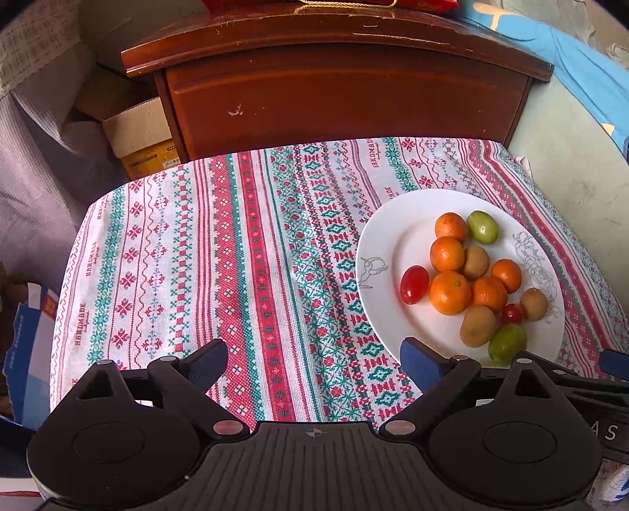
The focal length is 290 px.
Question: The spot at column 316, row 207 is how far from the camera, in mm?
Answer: About 269 millimeters.

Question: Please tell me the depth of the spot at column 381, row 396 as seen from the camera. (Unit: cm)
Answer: 18.0 centimeters or so.

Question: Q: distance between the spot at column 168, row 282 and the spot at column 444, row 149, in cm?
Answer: They're about 34.2 centimeters apart.

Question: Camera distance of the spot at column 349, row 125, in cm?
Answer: The depth is 29.2 centimeters.

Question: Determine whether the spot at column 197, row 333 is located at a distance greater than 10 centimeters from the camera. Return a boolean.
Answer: true

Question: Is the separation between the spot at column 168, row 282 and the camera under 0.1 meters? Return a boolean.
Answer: false

